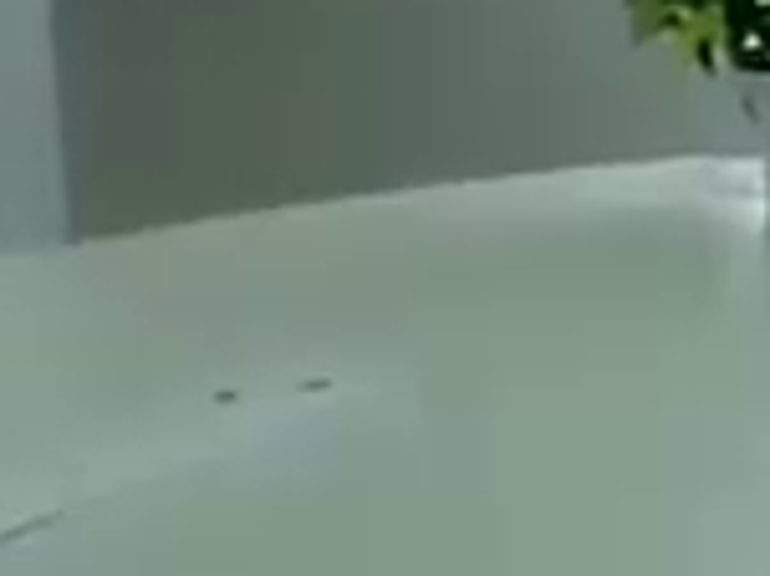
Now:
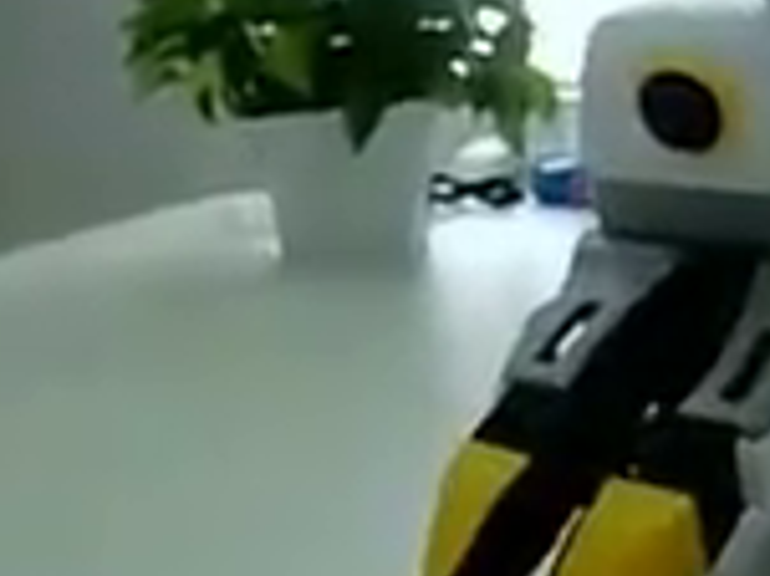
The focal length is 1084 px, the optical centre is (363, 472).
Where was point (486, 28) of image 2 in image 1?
out of view
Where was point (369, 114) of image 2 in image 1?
out of view
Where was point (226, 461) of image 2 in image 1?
[748, 398]
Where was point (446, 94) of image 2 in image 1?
out of view
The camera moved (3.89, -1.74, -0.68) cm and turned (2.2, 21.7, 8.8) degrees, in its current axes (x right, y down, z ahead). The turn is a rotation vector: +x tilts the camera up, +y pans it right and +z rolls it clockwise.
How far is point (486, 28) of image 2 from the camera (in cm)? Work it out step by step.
Same point in image 1: out of view, so can't triangulate
Estimated depth ≈ 86.8 cm
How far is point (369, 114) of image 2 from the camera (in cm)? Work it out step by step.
Same point in image 1: out of view, so can't triangulate
Estimated depth ≈ 77.6 cm
